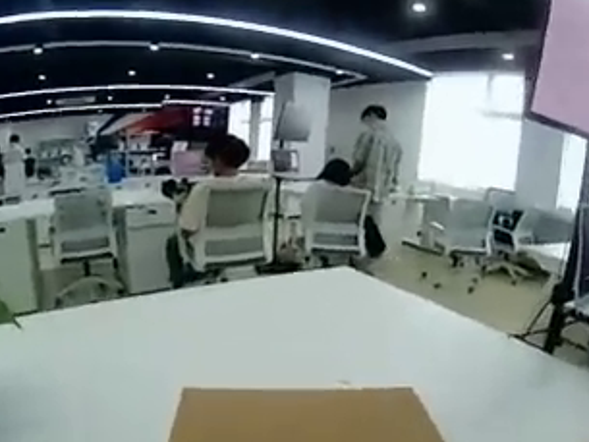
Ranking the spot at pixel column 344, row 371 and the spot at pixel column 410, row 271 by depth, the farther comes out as the spot at pixel column 410, row 271.
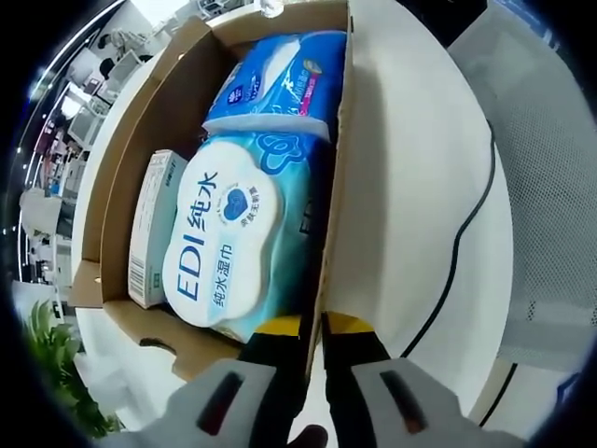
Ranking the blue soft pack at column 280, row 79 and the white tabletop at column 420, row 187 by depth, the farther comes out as the white tabletop.
